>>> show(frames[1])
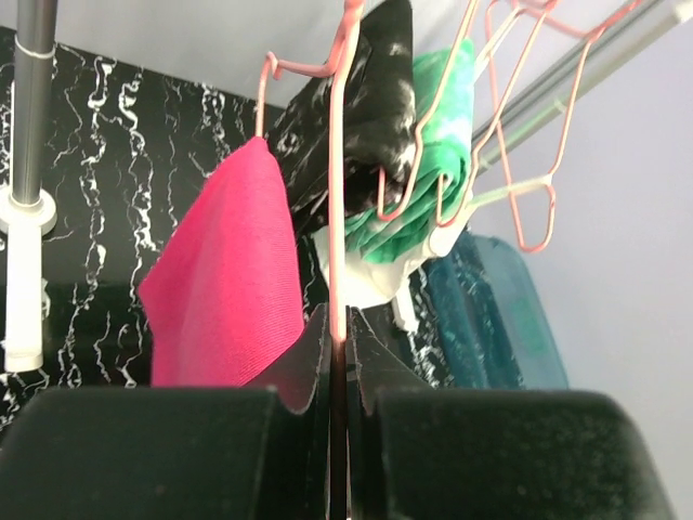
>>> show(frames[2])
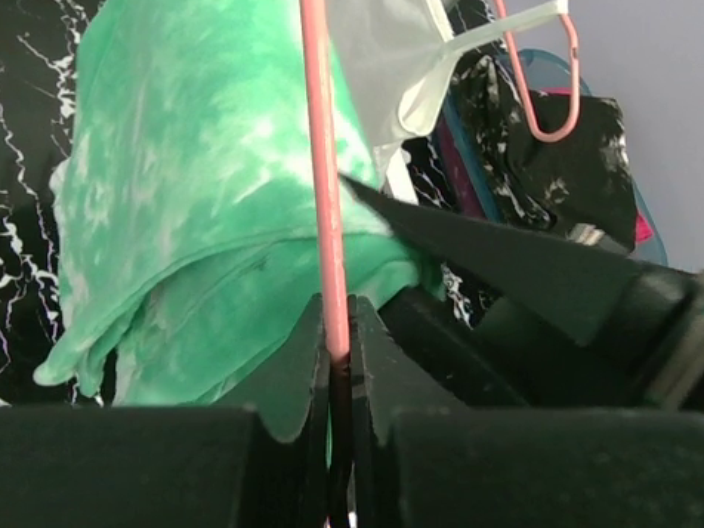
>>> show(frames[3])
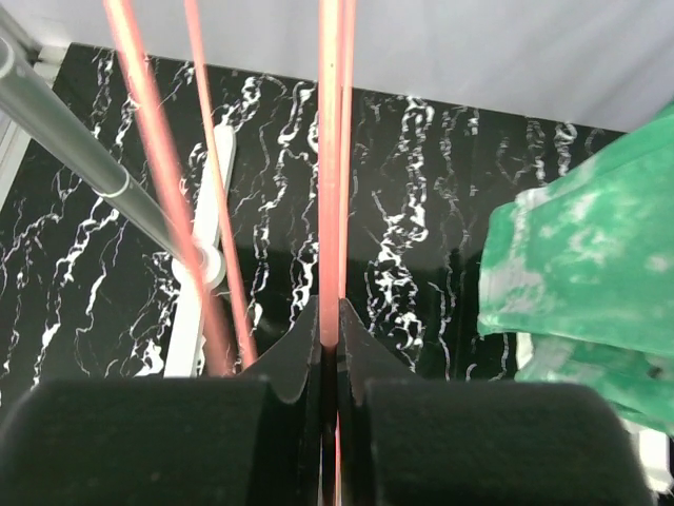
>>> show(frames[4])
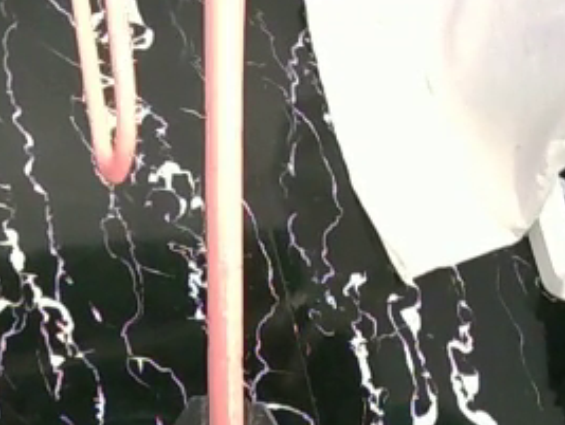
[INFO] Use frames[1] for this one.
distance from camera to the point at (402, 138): 0.35 m
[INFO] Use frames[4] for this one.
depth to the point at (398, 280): 0.60 m
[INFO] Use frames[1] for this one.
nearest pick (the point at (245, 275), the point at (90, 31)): the point at (245, 275)
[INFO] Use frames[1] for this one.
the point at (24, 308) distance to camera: 0.43 m
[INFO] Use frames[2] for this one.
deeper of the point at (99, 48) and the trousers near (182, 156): the point at (99, 48)
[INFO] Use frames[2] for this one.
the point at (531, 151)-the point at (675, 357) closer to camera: the point at (675, 357)
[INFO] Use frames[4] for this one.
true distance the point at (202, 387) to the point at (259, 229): 0.12 m
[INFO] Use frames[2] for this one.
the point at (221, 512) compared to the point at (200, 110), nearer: the point at (221, 512)
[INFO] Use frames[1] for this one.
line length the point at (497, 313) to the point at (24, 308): 0.81 m
